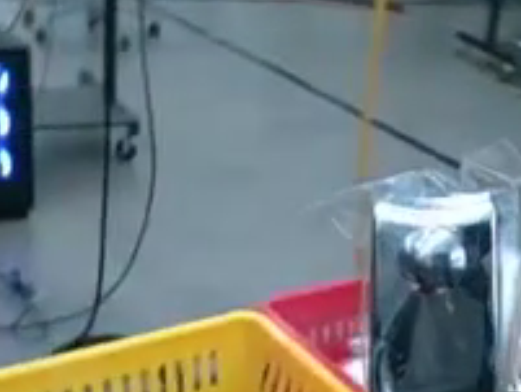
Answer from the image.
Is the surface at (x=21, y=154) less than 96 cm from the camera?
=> No
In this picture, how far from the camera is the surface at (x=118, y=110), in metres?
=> 2.960 m.
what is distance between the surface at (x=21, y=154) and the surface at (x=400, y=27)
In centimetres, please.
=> Somewhere around 346.1 cm.
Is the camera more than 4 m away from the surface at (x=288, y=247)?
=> No
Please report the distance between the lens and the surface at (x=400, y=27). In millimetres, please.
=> Estimated at 5349 mm.
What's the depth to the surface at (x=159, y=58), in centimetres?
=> It's roughly 419.9 cm from the lens.
